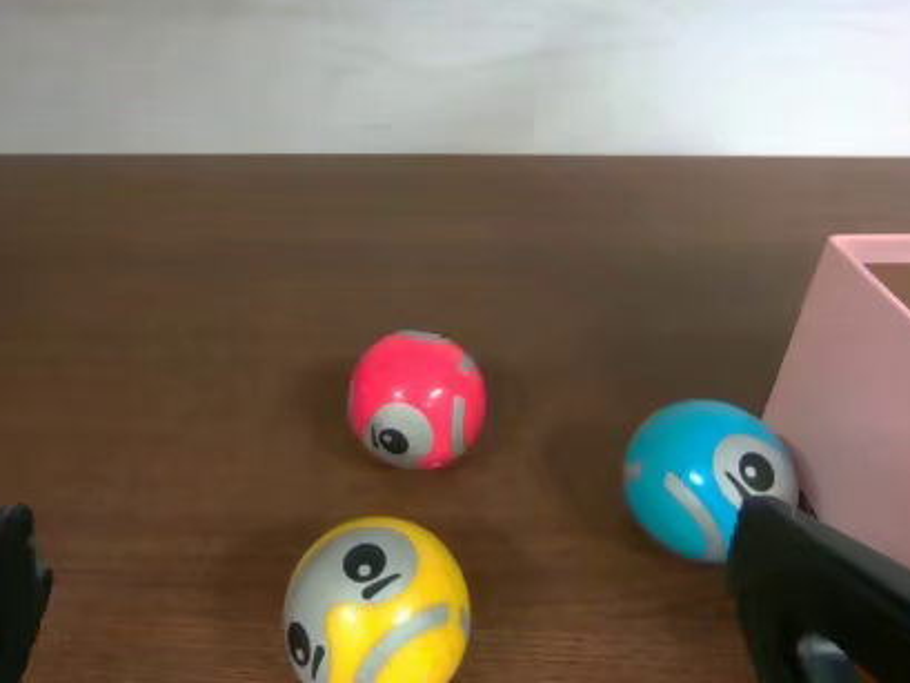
**Measure the sideways offset of the red ball @ column 419, row 383 from the jaws.**
Right by 1 centimeter.

**Report the horizontal and vertical correction that brings the gripper in line with the yellow ball @ column 379, row 597.
(1) left by 0 centimeters, then up by 10 centimeters
(2) left by 0 centimeters, then down by 10 centimeters**
(2) left by 0 centimeters, then down by 10 centimeters

**Along the approach direction, how far is the yellow ball @ column 379, row 597 past the fingertips?
(1) 5 centimeters
(2) 7 centimeters**
(2) 7 centimeters

**What's the remaining forward stroke to the red ball @ column 419, row 383?
(1) 68 centimeters
(2) 135 centimeters
(3) 34 centimeters
(4) 17 centimeters**
(4) 17 centimeters

